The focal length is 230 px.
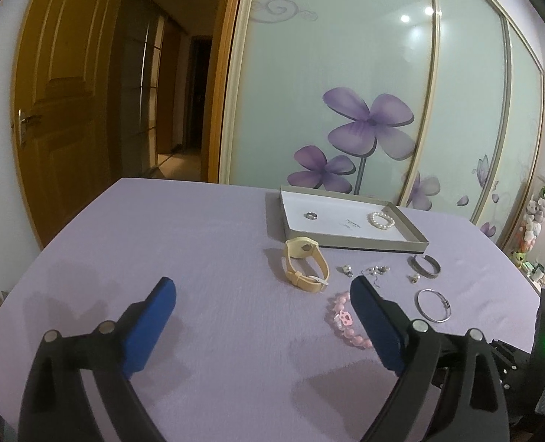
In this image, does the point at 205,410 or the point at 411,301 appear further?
the point at 411,301

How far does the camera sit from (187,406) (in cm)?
13.3

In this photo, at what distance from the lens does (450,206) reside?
1.07m

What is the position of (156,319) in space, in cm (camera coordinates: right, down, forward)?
(-5.0, 4.3, 8.3)

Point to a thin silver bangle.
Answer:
(434,305)

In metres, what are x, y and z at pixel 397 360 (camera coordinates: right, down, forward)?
(0.046, 0.051, 0.062)

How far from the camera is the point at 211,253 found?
31.4 cm

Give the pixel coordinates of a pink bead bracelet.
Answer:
(343, 320)

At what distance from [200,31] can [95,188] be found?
3010 millimetres

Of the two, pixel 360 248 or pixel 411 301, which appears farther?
pixel 360 248

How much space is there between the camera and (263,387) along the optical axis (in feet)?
0.54

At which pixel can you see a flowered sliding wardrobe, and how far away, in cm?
(369, 88), 71.1 cm

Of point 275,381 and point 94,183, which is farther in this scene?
point 94,183

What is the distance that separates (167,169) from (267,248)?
274.6 centimetres

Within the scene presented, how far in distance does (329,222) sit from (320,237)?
9.9cm

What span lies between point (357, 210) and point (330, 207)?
70mm

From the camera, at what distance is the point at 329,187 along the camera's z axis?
916 mm

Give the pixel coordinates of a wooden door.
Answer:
(64, 99)

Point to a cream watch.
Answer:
(304, 270)

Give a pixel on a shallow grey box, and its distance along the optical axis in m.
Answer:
[354,241], 0.361 m

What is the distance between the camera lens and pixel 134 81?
1542 millimetres

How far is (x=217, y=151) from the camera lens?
2.574ft

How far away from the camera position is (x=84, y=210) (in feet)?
1.12
